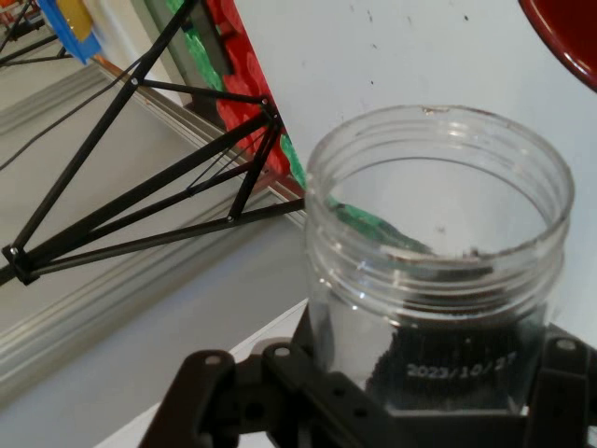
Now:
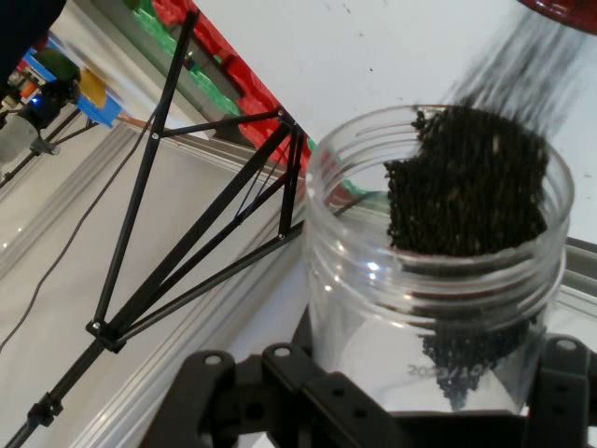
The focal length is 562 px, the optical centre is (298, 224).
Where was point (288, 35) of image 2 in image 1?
[303, 25]
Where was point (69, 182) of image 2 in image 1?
[22, 105]
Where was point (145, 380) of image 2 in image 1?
[44, 322]
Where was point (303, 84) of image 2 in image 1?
[300, 78]
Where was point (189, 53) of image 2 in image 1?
[192, 15]
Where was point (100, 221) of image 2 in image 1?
[42, 154]
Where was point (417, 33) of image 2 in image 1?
[429, 60]
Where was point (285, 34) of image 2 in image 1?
[300, 23]
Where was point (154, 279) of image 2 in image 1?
[86, 223]
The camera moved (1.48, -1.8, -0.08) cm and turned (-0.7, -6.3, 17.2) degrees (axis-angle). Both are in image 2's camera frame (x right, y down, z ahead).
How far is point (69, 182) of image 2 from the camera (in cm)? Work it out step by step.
Same point in image 1: (22, 105)
Lens distortion: small
Without the rotation = (22, 105) rotated by (0.7, 6.3, -17.2) degrees = (72, 178)
Shift in y = 178 − 182 = -4 px, too small to triangulate
Estimated depth ≈ 247.1 cm
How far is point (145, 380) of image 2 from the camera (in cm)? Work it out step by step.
Same point in image 1: (44, 322)
Lens distortion: small
Without the rotation = (44, 322) rotated by (0.7, 6.3, -17.2) degrees = (152, 370)
Shift in y = 370 − 380 = -10 px
Pixels from centre = 370 − 224 = 146 px
Depth = (focal length × move down − pixels from centre × move ahead) / shift = (562 × (-1.8) − 146 × (-0.08)) / (-10) = (-1011.6 − (-11.68)) / (-10) = -999.92 / (-10) = 100.0 cm
